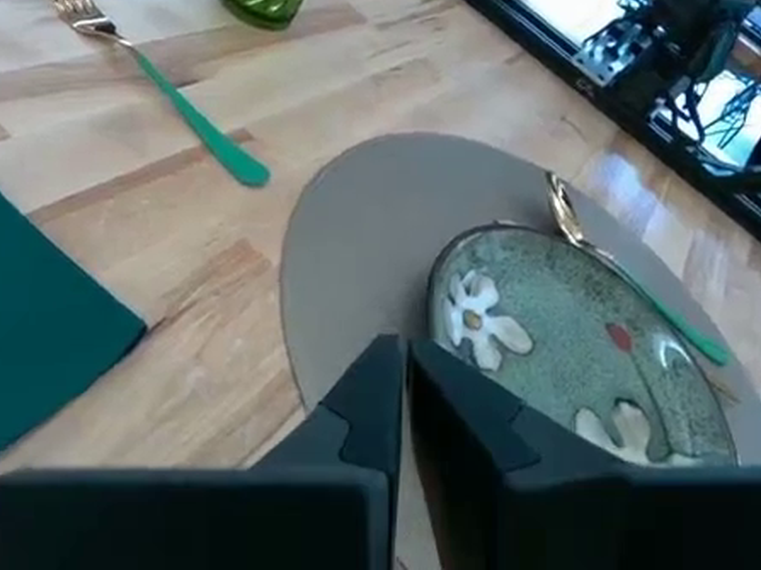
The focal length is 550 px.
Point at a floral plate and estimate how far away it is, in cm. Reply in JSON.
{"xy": [535, 313], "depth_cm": 35.7}
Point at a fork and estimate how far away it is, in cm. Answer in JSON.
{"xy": [77, 9], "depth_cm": 35.3}
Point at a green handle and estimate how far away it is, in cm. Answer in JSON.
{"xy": [244, 167], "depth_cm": 33.6}
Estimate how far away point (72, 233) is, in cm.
26.1
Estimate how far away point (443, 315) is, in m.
0.309
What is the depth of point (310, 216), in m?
0.337
